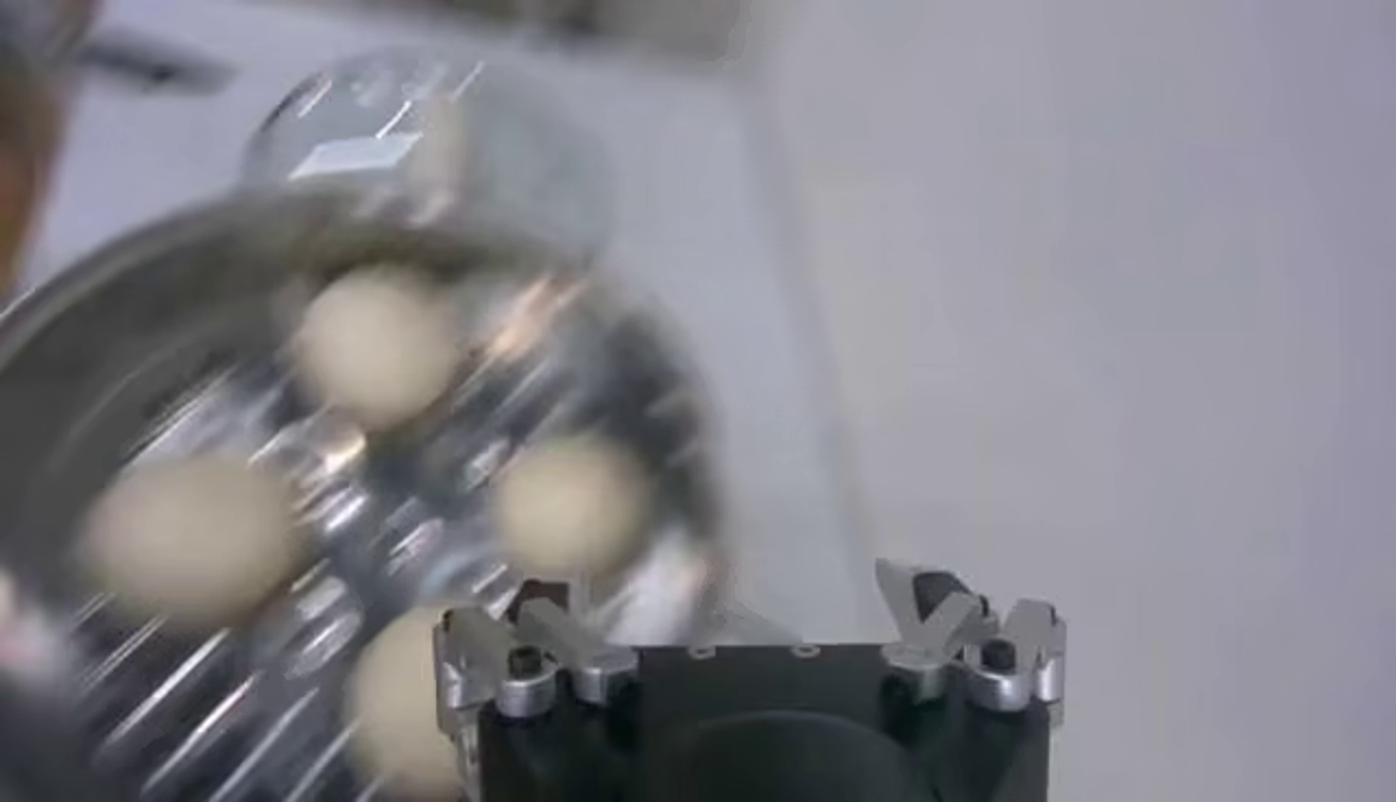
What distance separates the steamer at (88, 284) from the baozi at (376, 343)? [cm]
Roughly 11.0 centimetres in a straight line.
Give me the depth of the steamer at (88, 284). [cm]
28.8 centimetres from the camera.
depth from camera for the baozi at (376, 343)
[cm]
35.1 centimetres from the camera.
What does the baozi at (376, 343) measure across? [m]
My estimate is 0.077 metres.
